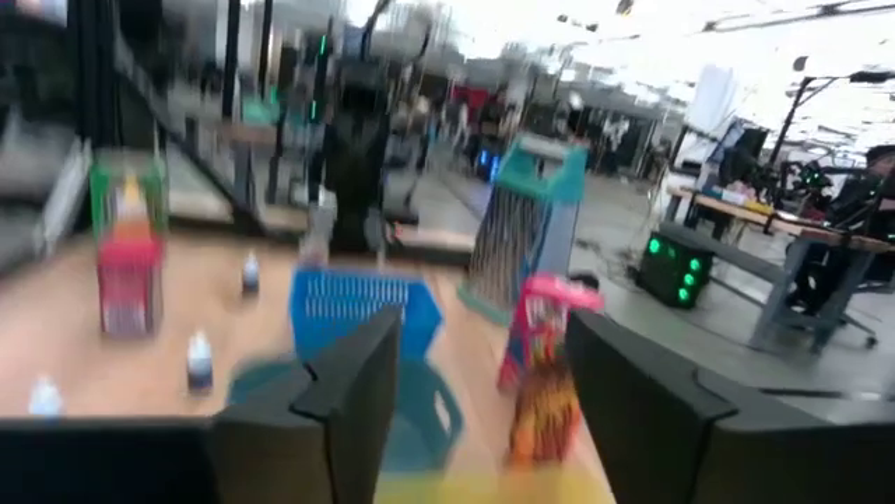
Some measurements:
1. How far do you have to raise or lower the gripper, in its own frame, to point straight at the bottle at (200, 373)?
16.8 centimetres down
2. Relative to where the hand is now, is the bottle at (200, 373) left or right?
Left
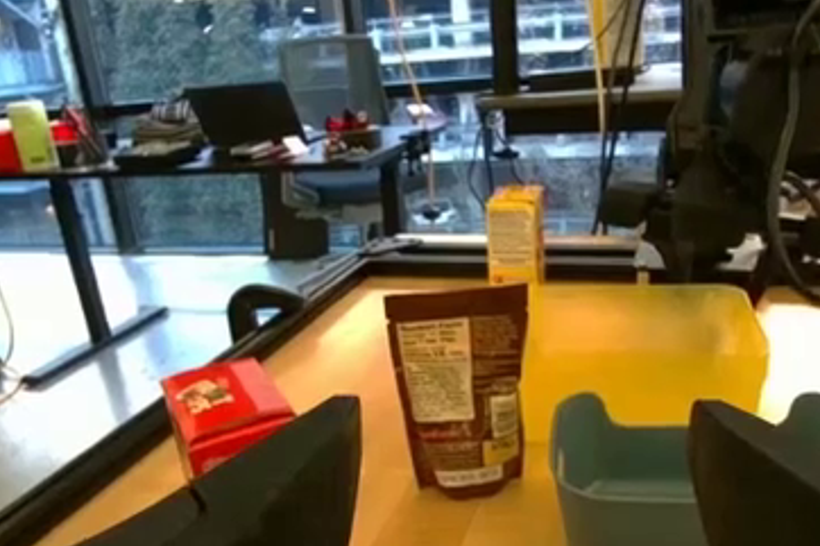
3. Relative to where the hand is now, is the brown packet at (456, 329) left or right?
Left
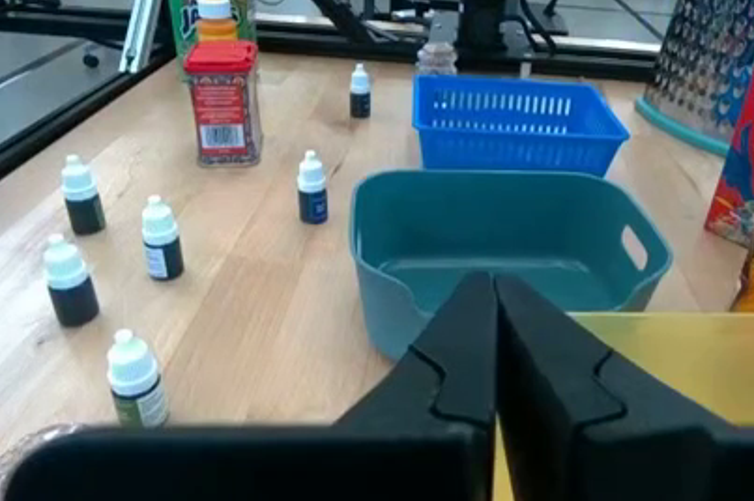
4. Relative to where the hand is now, is the bottle at (139, 400) left or right?
Left
